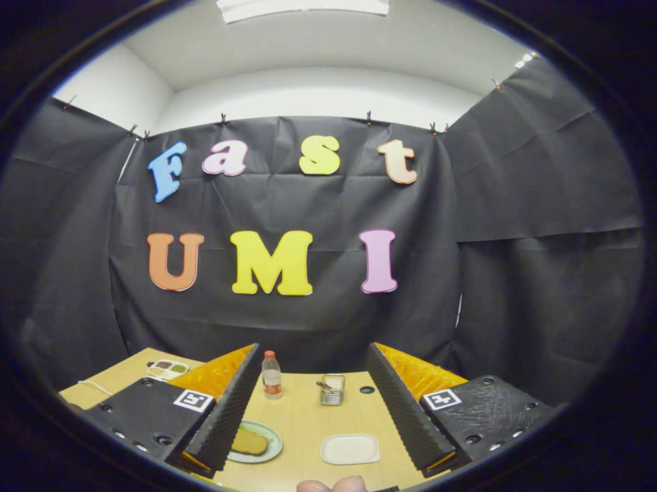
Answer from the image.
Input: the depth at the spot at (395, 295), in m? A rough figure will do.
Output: 0.95 m
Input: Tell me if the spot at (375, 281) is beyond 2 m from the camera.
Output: no
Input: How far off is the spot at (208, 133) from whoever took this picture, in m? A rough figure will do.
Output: 0.94 m
